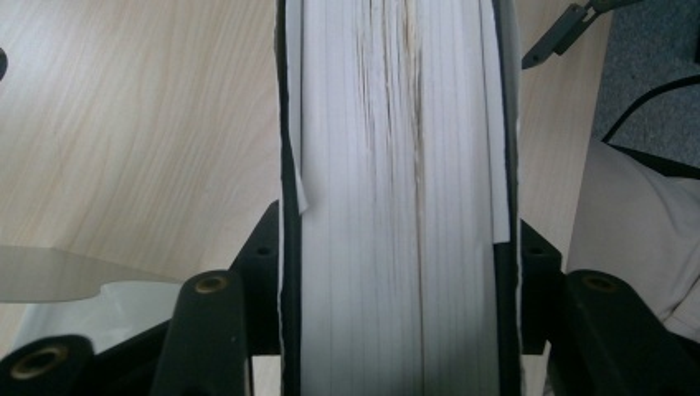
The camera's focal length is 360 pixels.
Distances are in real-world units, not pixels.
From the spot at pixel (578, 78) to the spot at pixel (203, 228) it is 33.1cm.
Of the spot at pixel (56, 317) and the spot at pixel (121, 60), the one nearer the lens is the spot at pixel (56, 317).
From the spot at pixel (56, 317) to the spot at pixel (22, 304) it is 3.0cm.
